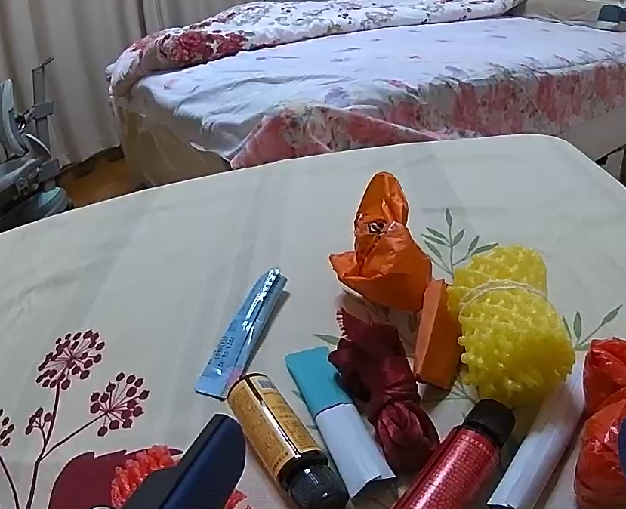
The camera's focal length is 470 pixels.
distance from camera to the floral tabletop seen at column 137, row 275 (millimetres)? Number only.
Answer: 346
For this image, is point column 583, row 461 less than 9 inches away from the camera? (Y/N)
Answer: Y
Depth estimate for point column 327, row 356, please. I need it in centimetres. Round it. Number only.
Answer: 24
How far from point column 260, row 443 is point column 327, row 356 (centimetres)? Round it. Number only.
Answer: 7
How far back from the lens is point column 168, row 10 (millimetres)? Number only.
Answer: 2489
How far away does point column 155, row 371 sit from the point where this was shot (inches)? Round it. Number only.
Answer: 10
